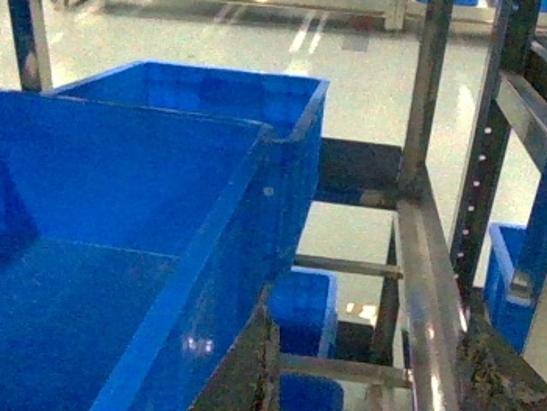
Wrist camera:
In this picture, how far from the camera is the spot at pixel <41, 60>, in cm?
roughly 105.0 centimetres

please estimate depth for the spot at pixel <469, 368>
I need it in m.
roughly 0.093 metres

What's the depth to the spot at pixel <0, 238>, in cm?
roughly 68.0 centimetres

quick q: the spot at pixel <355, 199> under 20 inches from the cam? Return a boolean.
false

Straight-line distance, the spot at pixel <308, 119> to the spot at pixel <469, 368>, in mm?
roughly 656 millimetres

